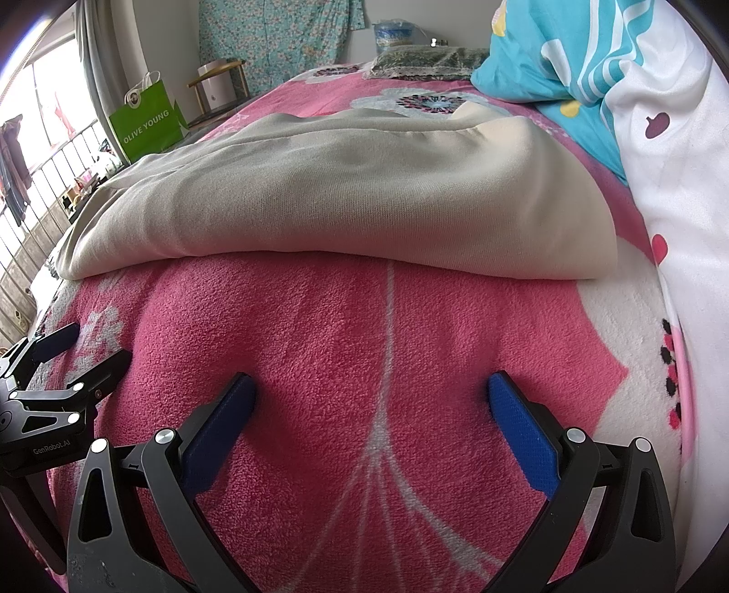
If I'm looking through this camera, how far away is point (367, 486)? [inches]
3.6
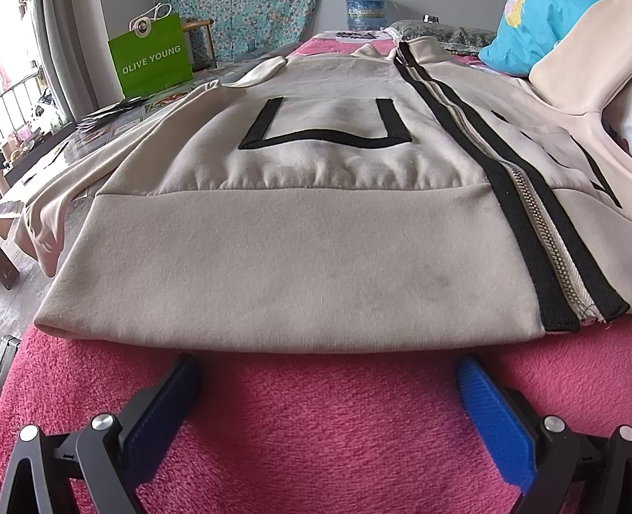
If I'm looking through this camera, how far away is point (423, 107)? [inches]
11.0
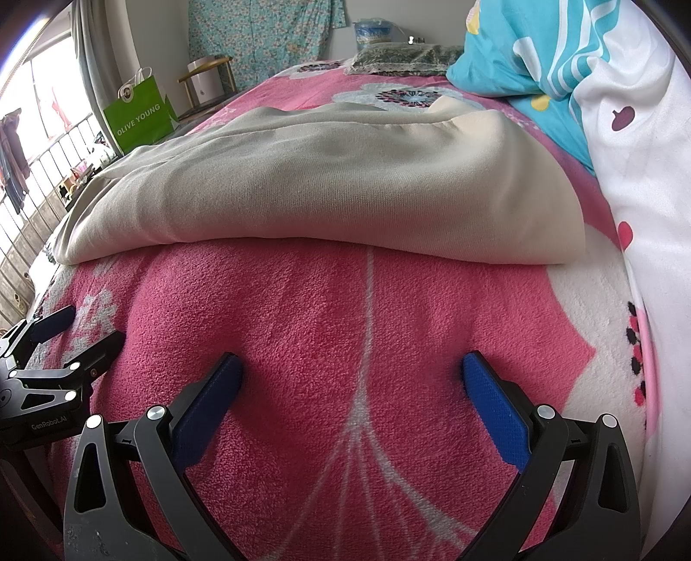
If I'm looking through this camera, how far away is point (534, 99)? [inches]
12.6
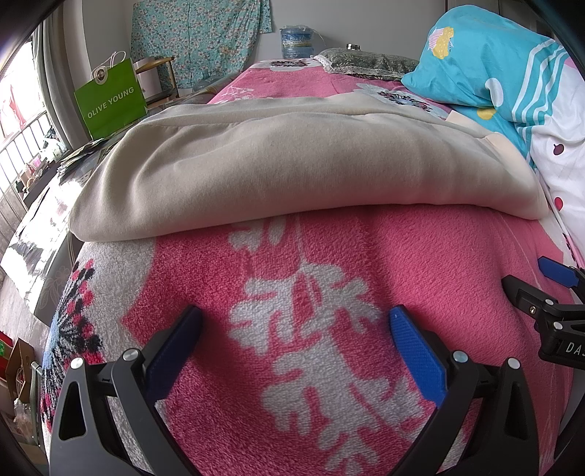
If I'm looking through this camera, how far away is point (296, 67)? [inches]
19.3
